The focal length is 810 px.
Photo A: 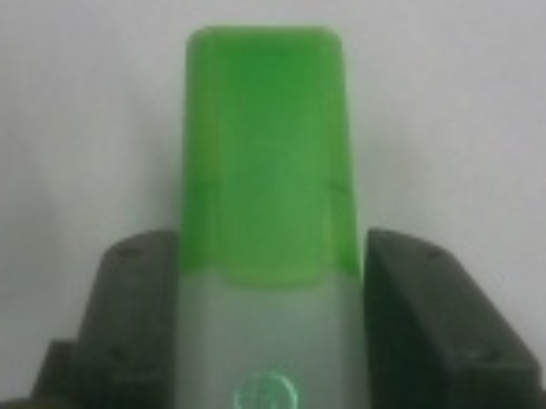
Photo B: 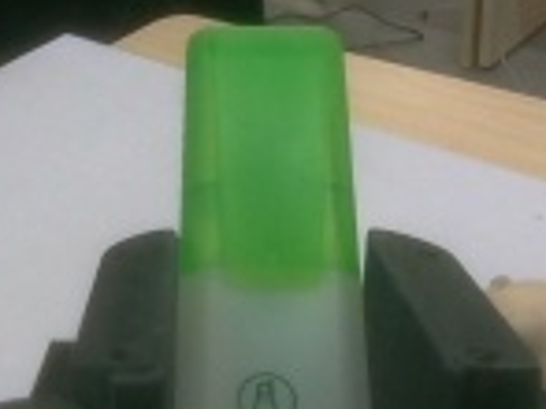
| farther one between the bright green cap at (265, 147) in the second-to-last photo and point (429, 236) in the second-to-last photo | Point (429, 236) in the second-to-last photo. |
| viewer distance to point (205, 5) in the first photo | 16.5 cm. |
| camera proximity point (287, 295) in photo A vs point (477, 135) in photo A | Point (287, 295) in photo A. |
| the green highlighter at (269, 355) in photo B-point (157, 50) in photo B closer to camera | The green highlighter at (269, 355) in photo B. |
